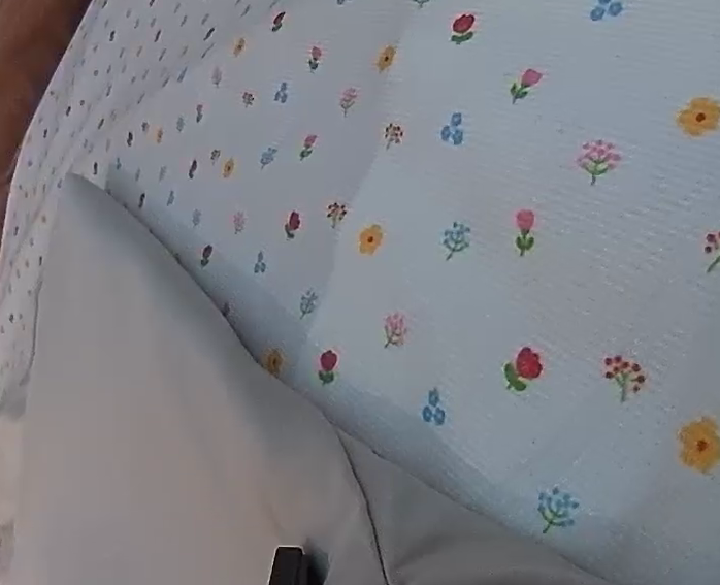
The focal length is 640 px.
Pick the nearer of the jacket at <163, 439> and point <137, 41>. The jacket at <163, 439>
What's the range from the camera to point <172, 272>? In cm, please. About 20.4 centimetres
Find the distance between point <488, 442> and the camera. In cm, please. About 10.4 centimetres
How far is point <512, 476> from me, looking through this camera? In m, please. About 0.099 metres
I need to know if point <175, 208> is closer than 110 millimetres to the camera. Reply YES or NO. NO
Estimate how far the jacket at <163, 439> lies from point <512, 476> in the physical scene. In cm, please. About 11.2 centimetres
